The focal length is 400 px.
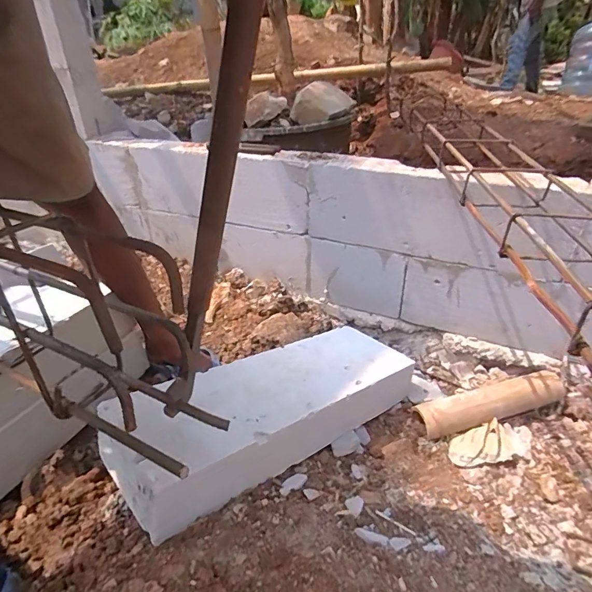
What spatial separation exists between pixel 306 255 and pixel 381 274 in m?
0.215

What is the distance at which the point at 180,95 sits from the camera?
6.686 feet

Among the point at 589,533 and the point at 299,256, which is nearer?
the point at 589,533

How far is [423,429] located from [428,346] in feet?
1.031

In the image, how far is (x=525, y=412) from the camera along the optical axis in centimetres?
88.8

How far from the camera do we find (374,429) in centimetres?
84.5

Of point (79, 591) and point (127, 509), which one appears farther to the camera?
point (127, 509)

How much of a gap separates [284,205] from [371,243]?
258 millimetres

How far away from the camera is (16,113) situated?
45.3 centimetres

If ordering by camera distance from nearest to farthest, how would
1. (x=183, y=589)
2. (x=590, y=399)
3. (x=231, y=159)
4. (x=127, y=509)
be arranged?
(x=231, y=159) < (x=183, y=589) < (x=127, y=509) < (x=590, y=399)

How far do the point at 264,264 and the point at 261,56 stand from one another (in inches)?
61.80

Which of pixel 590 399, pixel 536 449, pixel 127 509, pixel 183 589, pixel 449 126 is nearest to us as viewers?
pixel 183 589

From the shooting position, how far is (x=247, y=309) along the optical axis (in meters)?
1.131

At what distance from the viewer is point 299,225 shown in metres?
1.102

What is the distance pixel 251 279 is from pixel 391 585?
898 millimetres

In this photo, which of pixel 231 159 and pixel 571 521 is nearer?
pixel 231 159

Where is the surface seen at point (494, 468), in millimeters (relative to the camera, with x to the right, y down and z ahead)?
(377, 328, 768)

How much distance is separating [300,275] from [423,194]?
0.421 metres

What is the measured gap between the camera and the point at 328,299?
1183 millimetres

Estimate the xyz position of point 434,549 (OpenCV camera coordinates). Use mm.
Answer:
(197, 359, 574)

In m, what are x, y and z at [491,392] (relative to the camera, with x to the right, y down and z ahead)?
(0.418, 0.206, 0.865)

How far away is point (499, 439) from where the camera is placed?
0.820 metres

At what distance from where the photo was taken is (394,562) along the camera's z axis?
529 millimetres
